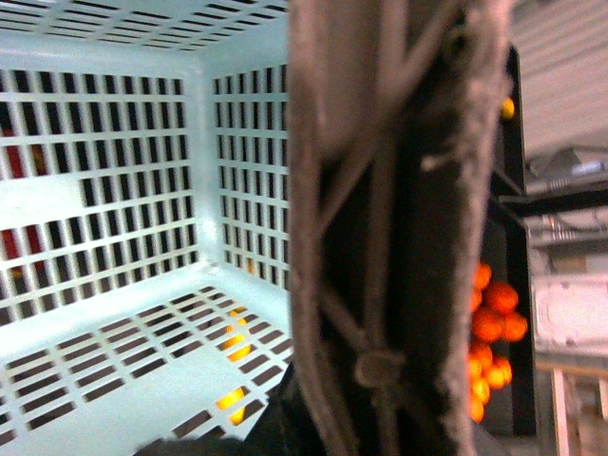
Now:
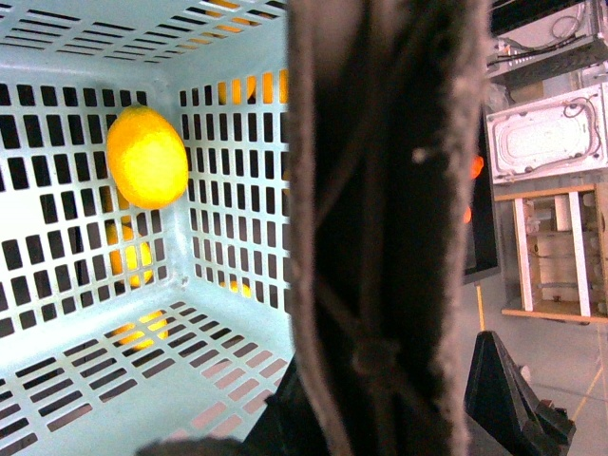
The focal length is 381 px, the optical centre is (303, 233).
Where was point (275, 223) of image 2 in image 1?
hidden
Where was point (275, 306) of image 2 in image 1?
hidden
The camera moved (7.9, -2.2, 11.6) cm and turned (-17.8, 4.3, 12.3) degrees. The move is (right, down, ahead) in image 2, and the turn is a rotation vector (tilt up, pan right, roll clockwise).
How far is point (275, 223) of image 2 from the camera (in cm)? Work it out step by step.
Match in image 1: hidden, so can't triangulate
Estimated depth ≈ 28.9 cm
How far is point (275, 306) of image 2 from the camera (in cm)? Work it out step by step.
Match in image 1: hidden, so can't triangulate
Estimated depth ≈ 30.5 cm
